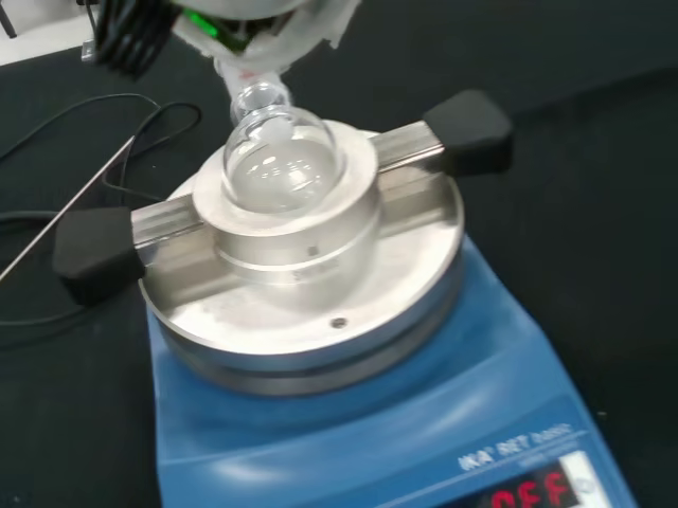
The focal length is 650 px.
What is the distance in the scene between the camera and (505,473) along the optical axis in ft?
0.75

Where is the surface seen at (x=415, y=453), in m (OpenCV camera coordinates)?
(0.027, 0.072, 0.236)

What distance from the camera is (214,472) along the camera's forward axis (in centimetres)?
24.3

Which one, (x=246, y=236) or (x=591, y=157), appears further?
(x=591, y=157)

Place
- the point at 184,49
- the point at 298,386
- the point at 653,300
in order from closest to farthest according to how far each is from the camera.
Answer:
1. the point at 298,386
2. the point at 653,300
3. the point at 184,49

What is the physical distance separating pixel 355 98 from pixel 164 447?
35.5 centimetres

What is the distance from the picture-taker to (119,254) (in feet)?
0.85

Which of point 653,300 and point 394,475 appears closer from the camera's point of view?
point 394,475

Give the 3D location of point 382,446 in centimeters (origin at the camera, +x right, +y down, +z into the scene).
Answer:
(1.5, 7.0, 23.9)

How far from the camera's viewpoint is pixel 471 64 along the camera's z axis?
54.7 centimetres

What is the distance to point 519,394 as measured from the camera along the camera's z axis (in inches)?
9.60

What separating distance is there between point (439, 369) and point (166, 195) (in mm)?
292

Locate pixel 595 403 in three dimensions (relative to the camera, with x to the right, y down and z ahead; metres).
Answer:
(0.119, 0.070, 0.307)

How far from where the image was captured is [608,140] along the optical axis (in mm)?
446

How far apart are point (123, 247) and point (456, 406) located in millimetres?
146

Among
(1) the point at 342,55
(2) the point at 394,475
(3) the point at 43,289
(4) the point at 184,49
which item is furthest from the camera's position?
(4) the point at 184,49

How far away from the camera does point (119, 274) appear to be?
26.2 centimetres

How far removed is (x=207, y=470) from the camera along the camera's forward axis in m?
0.24

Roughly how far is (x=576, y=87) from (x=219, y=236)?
0.35m

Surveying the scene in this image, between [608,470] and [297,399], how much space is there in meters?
0.12

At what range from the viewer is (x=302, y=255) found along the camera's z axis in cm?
25.7

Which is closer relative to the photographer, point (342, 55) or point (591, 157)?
point (591, 157)

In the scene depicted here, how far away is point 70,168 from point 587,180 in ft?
1.28
